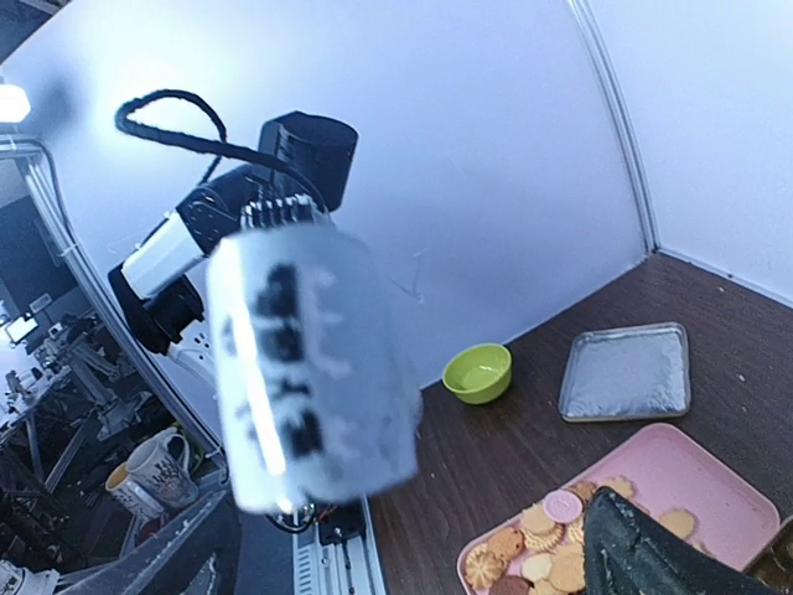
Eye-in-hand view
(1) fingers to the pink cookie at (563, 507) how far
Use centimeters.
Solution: 38.8 centimeters
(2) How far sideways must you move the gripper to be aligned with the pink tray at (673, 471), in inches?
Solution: right: 12.0 inches
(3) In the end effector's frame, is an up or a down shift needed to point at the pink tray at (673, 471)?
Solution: down
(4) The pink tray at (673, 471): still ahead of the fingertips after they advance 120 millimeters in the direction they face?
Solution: yes
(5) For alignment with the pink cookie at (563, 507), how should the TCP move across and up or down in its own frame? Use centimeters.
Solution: right: 17.1 centimeters, down: 28.1 centimeters
